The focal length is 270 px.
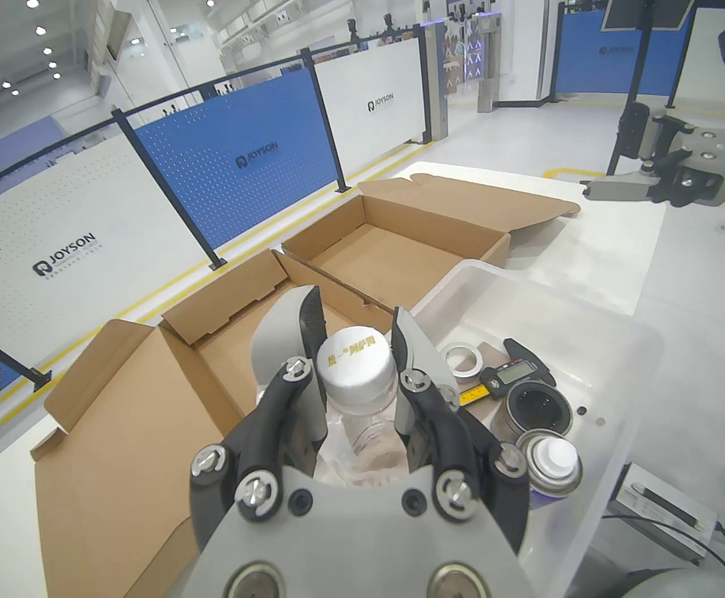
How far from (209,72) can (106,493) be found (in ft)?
12.841

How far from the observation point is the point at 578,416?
26.8 cm

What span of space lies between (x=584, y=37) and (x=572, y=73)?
37.8cm

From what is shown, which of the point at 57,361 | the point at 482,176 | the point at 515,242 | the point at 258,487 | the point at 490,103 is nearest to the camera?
the point at 258,487

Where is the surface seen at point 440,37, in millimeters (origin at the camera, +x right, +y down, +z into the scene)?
(898, -2905, 2707)

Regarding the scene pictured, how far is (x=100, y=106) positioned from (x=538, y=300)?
15.344ft

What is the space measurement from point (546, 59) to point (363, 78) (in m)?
2.554

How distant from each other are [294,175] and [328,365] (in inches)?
105.88

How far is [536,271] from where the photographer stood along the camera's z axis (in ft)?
1.368

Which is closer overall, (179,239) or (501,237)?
(501,237)

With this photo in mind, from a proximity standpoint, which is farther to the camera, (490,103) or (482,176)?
(490,103)

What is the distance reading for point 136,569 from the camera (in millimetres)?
226

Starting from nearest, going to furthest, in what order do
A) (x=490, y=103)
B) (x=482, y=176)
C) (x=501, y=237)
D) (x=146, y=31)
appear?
(x=501, y=237) → (x=482, y=176) → (x=146, y=31) → (x=490, y=103)

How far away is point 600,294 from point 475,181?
41.6 cm

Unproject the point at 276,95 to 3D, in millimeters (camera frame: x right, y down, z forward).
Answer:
(-615, -1662, 2033)

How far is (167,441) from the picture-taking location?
0.285 meters

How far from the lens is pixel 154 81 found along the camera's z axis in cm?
290.5

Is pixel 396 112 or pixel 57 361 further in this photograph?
pixel 396 112

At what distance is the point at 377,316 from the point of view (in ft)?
1.167

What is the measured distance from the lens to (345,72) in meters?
2.291

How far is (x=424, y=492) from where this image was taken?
61 mm

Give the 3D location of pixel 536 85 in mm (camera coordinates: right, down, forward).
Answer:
(2292, -2866, 3225)

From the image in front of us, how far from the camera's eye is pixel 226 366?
0.409 meters
